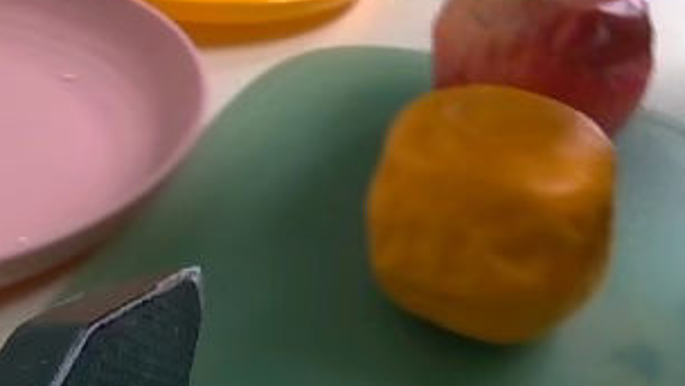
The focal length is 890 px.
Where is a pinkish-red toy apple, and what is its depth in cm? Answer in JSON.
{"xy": [548, 21], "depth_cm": 27.9}
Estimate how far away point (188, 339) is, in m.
0.09
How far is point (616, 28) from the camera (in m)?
0.28
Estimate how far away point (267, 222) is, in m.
0.27
